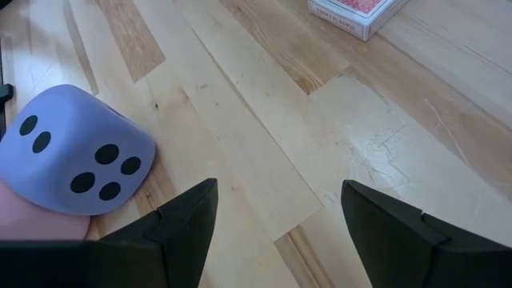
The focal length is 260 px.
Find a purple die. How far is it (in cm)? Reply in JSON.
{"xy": [76, 161], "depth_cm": 17.8}
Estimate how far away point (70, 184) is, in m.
0.18
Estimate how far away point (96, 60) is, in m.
0.33
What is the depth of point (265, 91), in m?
0.23
